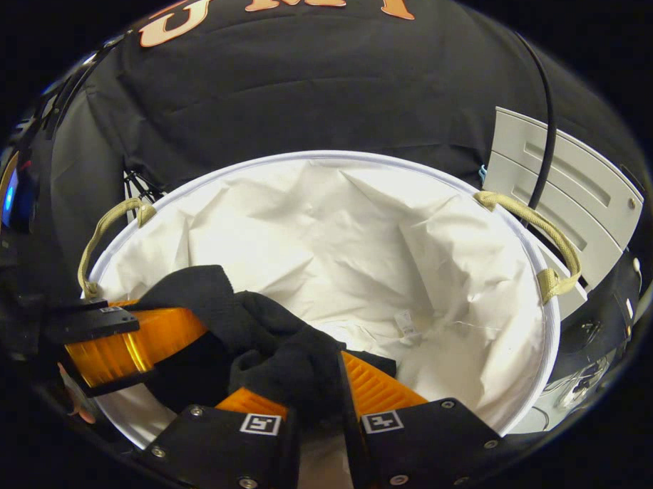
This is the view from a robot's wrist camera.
what's the real distance pixel (x=475, y=113) to pixel (x=465, y=167)
Roughly is fine. Answer: Approx. 34 cm.
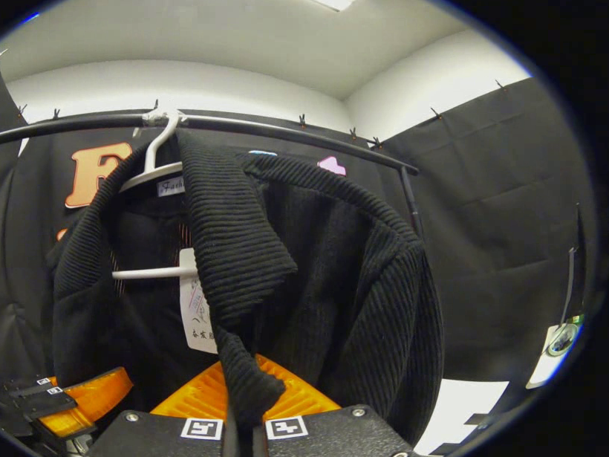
what's the real distance pixel (x=347, y=151) to pixel (x=254, y=67)
Roughly is fine. Answer: Approx. 280 cm.
